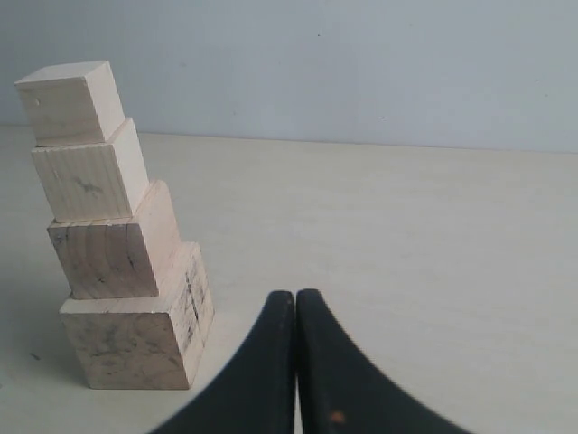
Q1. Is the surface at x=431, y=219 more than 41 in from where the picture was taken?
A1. no

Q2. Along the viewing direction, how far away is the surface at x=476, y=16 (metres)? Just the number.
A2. 0.56

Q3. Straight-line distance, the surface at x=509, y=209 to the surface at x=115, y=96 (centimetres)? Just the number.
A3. 43

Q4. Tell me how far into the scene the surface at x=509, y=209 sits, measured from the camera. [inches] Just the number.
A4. 20

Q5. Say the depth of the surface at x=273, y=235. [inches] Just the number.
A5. 20

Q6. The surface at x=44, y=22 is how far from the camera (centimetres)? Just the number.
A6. 77

